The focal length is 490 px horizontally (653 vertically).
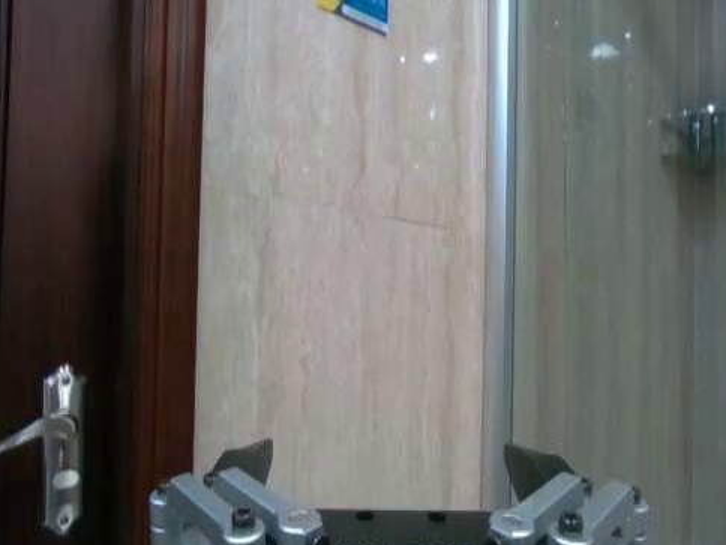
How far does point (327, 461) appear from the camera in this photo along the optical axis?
2.118 feet

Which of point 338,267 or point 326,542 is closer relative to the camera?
point 326,542

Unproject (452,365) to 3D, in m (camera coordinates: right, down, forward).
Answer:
(0.146, 0.112, 0.784)

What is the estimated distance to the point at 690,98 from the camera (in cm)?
62.8

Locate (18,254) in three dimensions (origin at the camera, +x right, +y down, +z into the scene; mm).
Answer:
(-388, -15, 552)

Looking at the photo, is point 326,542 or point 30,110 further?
point 30,110

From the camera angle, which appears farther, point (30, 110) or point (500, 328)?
point (500, 328)

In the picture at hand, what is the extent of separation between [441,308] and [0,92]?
2.004 ft

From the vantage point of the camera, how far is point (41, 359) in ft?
1.821

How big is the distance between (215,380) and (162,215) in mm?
153

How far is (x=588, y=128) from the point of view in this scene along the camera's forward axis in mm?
743

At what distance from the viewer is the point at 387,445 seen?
2.305ft

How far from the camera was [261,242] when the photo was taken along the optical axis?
61.3 cm

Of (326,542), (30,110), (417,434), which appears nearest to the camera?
(326,542)

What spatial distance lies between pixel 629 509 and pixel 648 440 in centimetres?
58.5

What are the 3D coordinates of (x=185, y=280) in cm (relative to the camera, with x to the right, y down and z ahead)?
(-19.5, 0.6, 54.0)

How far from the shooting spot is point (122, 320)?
55.2 cm

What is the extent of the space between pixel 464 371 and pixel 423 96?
0.339 meters

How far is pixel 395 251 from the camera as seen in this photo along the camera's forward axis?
73.0cm

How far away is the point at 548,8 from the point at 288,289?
22.65 inches

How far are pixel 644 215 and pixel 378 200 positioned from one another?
36.6 cm

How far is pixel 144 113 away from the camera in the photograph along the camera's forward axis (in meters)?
0.542

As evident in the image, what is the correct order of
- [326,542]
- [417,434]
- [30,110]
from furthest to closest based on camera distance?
[417,434]
[30,110]
[326,542]
